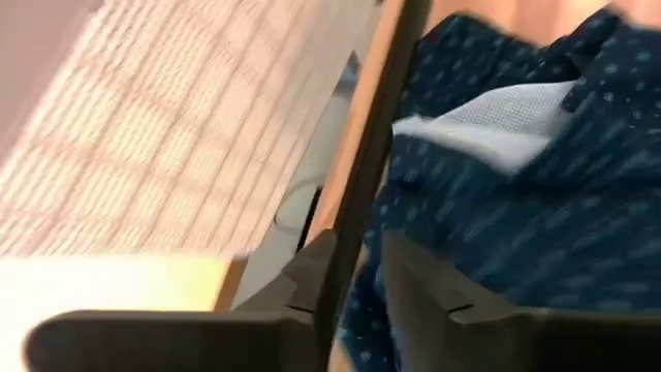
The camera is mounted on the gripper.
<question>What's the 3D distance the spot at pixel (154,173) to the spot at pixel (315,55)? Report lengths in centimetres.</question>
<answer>13.5 cm</answer>
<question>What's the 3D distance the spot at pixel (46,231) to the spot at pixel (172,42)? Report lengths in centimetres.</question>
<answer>8.8 cm</answer>
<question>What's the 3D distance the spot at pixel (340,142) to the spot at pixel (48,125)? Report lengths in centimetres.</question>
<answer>19.0 cm</answer>
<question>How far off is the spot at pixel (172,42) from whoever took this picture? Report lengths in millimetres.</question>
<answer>137 mm</answer>
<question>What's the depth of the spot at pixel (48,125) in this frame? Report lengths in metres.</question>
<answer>0.111 m</answer>
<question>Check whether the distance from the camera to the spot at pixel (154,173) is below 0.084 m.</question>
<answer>no</answer>
